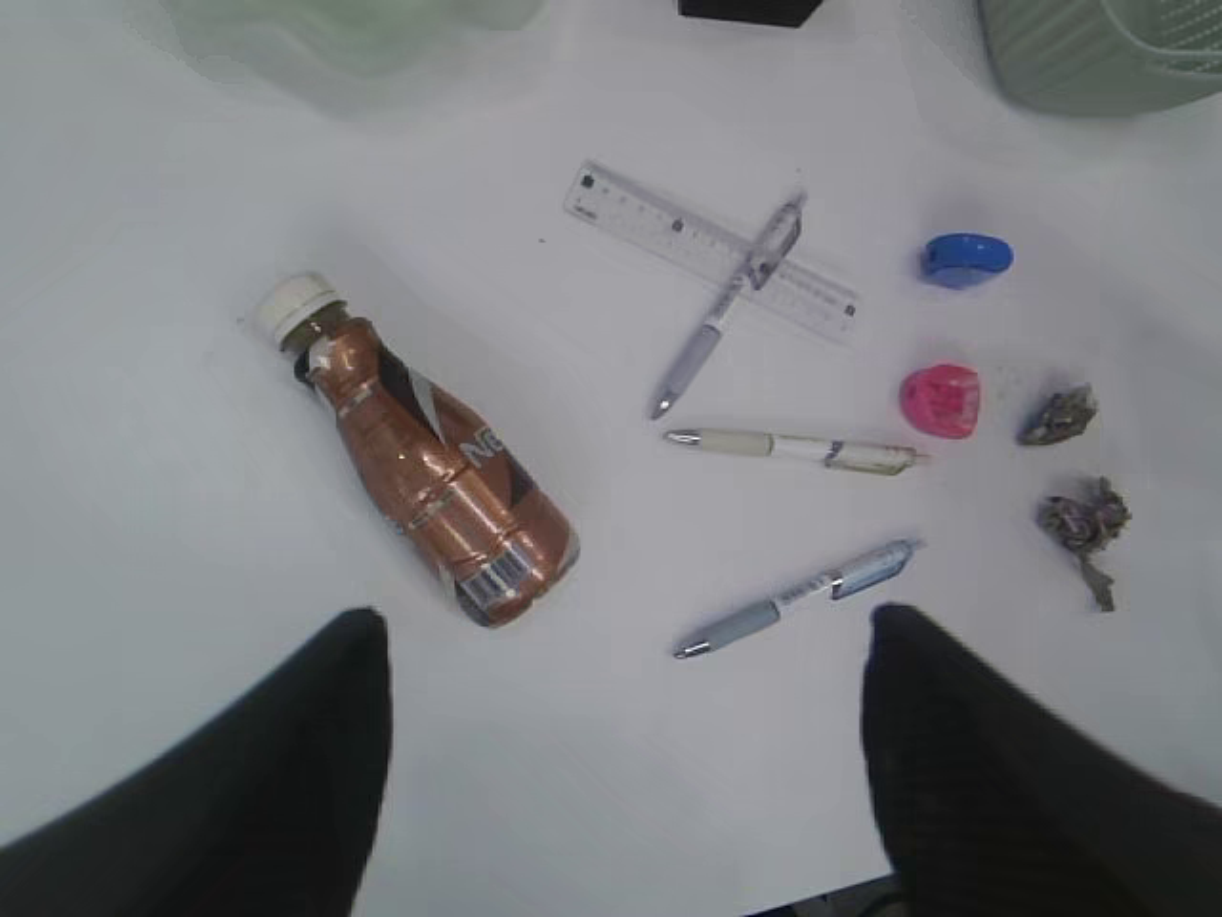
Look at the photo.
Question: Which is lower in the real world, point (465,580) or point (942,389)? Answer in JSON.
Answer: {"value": "point (942,389)"}

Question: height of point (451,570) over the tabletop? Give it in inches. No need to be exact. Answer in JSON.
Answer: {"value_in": 2}

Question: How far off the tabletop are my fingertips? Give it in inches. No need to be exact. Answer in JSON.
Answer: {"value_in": 12}

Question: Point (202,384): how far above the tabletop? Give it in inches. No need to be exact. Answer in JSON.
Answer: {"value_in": 0}

